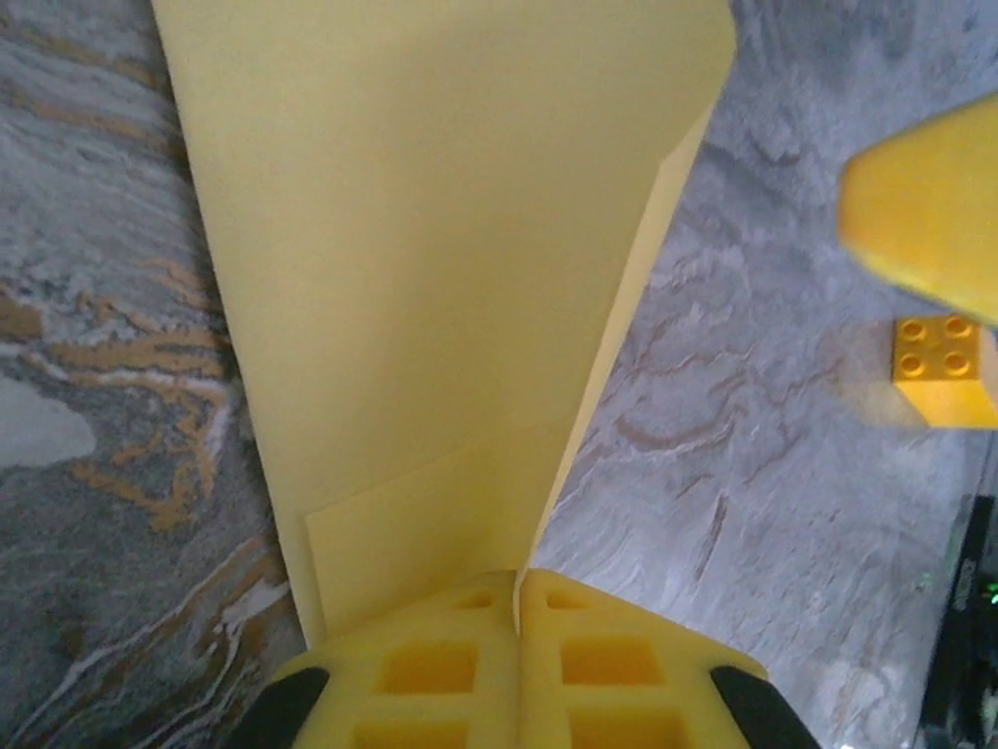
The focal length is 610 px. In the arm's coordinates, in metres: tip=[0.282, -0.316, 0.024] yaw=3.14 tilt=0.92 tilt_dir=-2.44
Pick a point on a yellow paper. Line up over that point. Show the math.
Yellow paper: pixel (428, 175)
Going straight down, the gripper lands at: (476, 594)
Offset right in the image ≈ -0.016 m
Offset up in the image ≈ 0.063 m
Image right, in the arm's axes = (cos(yaw), sin(yaw)) = (cos(3.14), sin(3.14)) = (-1.000, 0.002)
Image up, in the arm's axes = (-sin(yaw), cos(yaw)) = (-0.002, -1.000)
Move = offset right × image right + offset up × image up = -0.016 × (-1.000, 0.002) + 0.063 × (-0.002, -1.000) = (0.016, -0.063) m
Goal = tip + move = (0.282, -0.316) + (0.016, -0.063) = (0.298, -0.379) m
Length of the move = √(0.016² + (-0.063)²) = 0.065 m
Lined up before the move (within 0.02 m)? 0.065 ≥ 0.02, so no
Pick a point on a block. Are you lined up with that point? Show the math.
Block: pixel (944, 354)
Going straight down, the gripper lands at: (476, 594)
Offset right in the image ≈ 0.251 m
Offset up in the image ≈ 0.059 m
Image right, in the arm's axes = (cos(yaw), sin(yaw)) = (cos(3.14), sin(3.14)) = (-1.000, 0.002)
Image up, in the arm's axes = (-sin(yaw), cos(yaw)) = (-0.002, -1.000)
Move = offset right × image right + offset up × image up = 0.251 × (-1.000, 0.002) + 0.059 × (-0.002, -1.000) = (-0.251, -0.058) m
Goal = tip + move = (0.282, -0.316) + (-0.251, -0.058) = (0.031, -0.374) m
Length of the move = √((-0.251)² + (-0.058)²) = 0.258 m
Lined up (within 0.02 m)? 0.258 ≥ 0.02, so no
